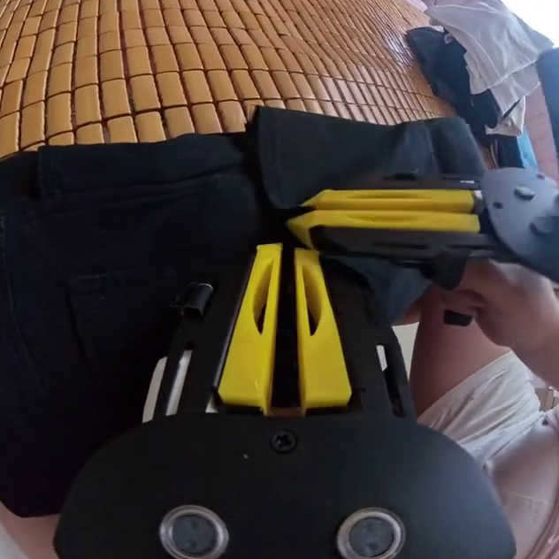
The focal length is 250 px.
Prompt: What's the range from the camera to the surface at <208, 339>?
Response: 0.079 m

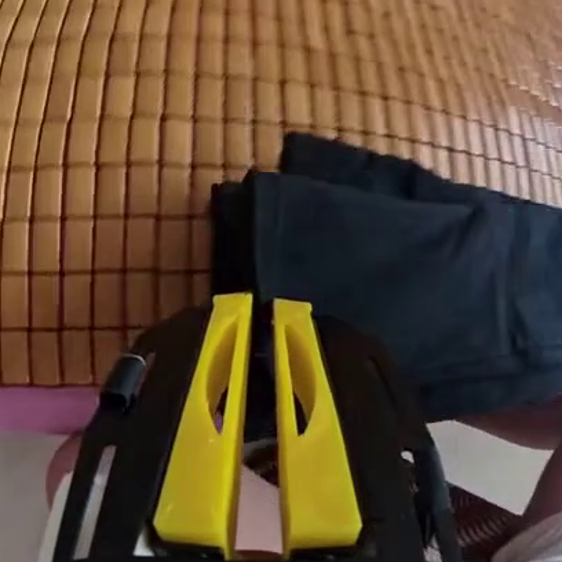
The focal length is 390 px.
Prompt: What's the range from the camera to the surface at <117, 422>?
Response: 0.076 m

